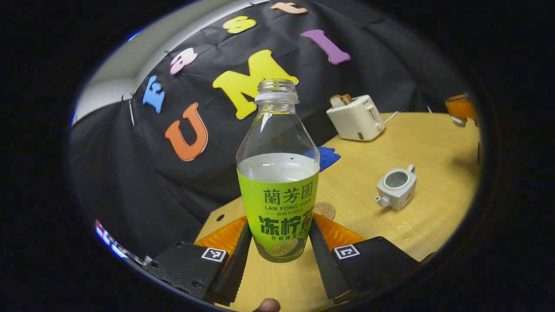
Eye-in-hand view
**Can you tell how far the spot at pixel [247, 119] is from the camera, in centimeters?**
57.0 centimeters or so.

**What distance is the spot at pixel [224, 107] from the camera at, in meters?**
Roughly 0.562 meters.

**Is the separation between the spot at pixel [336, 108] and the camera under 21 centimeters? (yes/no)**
No

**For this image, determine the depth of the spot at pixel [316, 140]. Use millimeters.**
Roughly 602 millimeters from the viewpoint.

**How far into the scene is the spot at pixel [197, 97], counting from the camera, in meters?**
Looks like 0.552 meters.

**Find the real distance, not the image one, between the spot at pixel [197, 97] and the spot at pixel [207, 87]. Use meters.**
Close to 0.076 meters.

